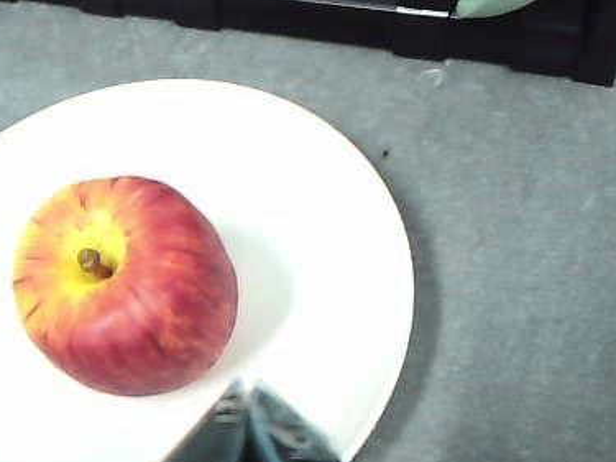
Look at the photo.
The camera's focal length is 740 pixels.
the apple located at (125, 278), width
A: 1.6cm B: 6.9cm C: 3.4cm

B

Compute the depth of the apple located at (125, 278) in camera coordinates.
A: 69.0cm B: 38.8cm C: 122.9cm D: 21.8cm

D

